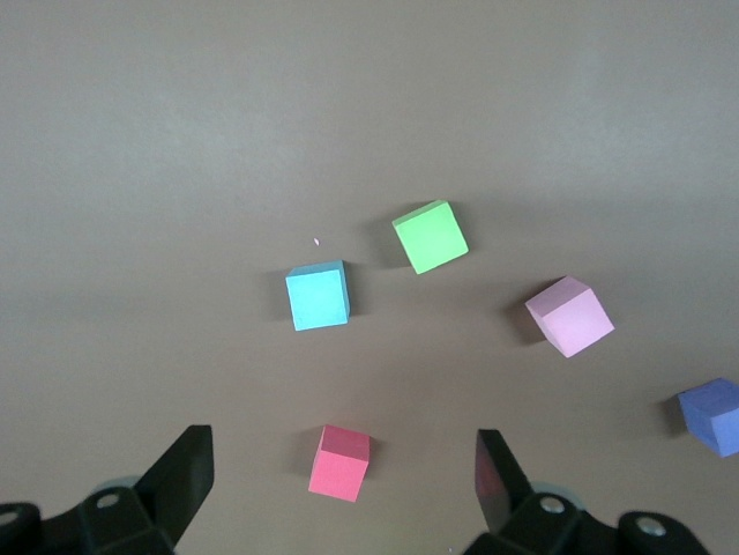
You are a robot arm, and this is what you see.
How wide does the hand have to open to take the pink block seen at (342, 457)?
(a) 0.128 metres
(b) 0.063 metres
b
